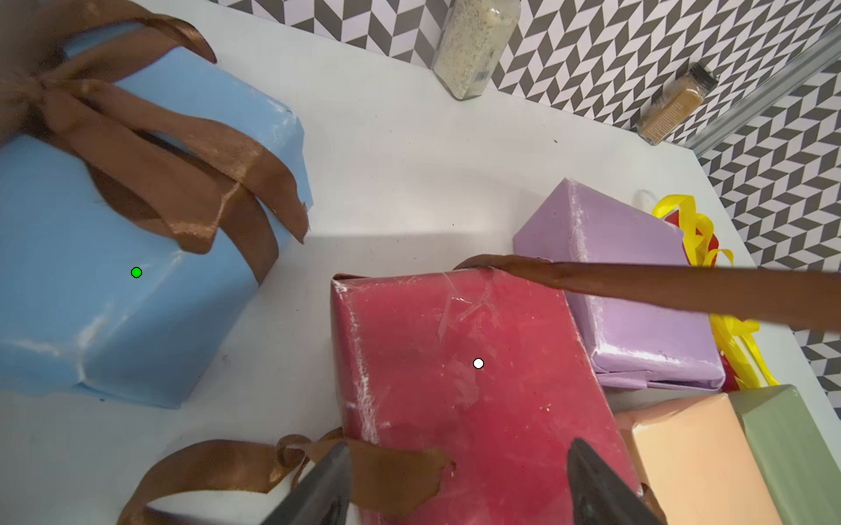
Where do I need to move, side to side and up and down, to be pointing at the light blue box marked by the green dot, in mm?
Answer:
left by 103, then up by 43
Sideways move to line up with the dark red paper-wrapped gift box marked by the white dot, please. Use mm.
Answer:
right by 19
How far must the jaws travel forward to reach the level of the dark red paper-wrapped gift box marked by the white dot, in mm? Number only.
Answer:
39
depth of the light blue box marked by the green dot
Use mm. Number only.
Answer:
100
